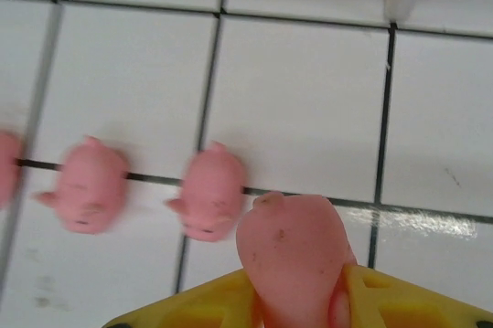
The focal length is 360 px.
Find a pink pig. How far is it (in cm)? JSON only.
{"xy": [88, 199], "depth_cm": 17.6}
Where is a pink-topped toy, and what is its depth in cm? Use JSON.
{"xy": [291, 238], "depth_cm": 8.2}
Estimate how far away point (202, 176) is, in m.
0.173
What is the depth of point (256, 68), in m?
0.205
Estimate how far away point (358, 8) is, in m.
0.206
